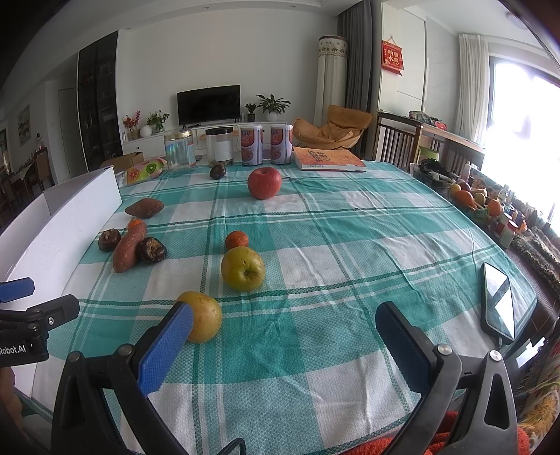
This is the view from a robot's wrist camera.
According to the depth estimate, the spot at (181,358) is 16.3 cm from the camera.
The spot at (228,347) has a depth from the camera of 18.0 cm.
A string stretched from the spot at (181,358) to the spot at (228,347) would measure 4.7 cm.
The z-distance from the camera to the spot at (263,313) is 21.4 cm.
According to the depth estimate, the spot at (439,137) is 214.8 cm from the camera.
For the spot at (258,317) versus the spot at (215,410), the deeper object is the spot at (258,317).
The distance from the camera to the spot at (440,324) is 19.3 cm.
